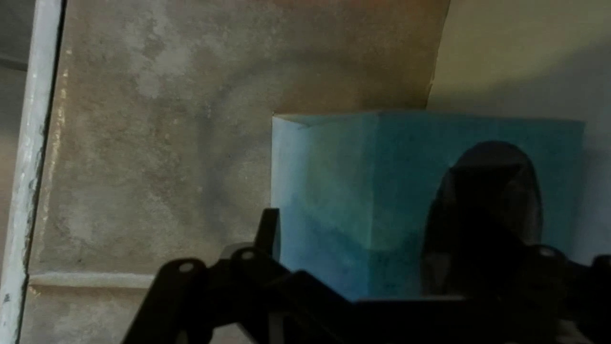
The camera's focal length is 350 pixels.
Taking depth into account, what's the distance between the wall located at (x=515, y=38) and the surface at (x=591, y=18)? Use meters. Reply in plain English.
The distance of the wall located at (x=515, y=38) from the surface at (x=591, y=18) is about 0.042 metres.

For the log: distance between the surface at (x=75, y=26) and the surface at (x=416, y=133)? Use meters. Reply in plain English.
The direct distance between the surface at (x=75, y=26) and the surface at (x=416, y=133) works out to 0.187 metres.

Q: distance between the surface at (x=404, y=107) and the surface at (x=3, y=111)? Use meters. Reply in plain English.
The direct distance between the surface at (x=404, y=107) and the surface at (x=3, y=111) works out to 0.517 metres.

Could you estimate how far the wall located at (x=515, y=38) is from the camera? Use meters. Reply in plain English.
The wall located at (x=515, y=38) has a depth from the camera of 0.222 metres.

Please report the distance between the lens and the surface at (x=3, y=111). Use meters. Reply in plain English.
The surface at (x=3, y=111) lies at roughly 0.465 metres from the camera.

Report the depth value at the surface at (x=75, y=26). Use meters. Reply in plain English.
The camera sees the surface at (x=75, y=26) at a depth of 0.188 metres.

